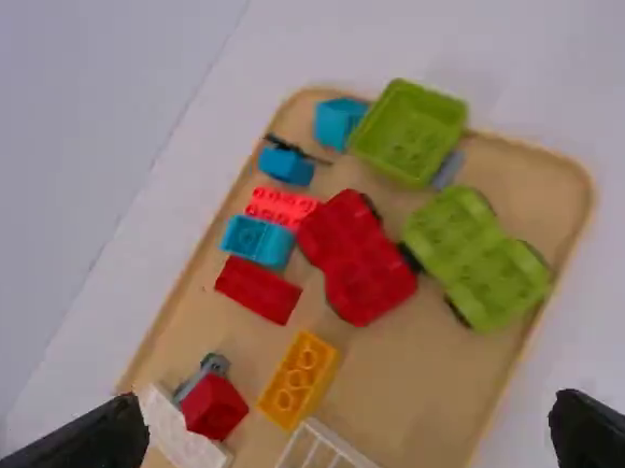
(1) If x increases rightward in the image, is the image x of the green box-shaped block at <408, 131> minus the image x of the yellow block at <299, 380> negative or positive?
Solution: Positive
(2) If you walked around to the far side and faced the camera, would the green box-shaped block at <408, 131> be on your left or right relative to the small red block at <213, 407>?
Solution: Left
